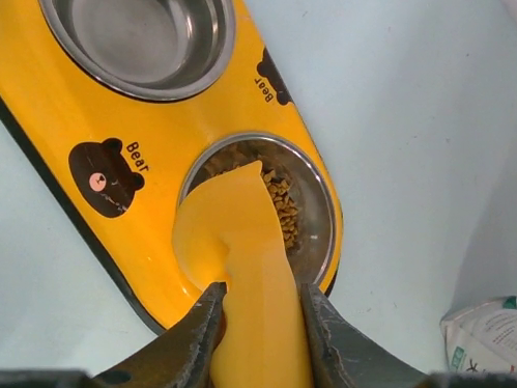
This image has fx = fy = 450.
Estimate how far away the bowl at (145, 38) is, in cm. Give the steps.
Actual span ≈ 11.8 cm
Edges: (61, 46), (232, 46)
Span in pixels = 232 − 61 = 171 px
Distance from the camera = focal length × actual span / span in pixels = 450 × 11.8 / 171 = 31.1 cm
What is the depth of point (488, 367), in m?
0.439
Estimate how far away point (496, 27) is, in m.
0.600
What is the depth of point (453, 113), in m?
0.540
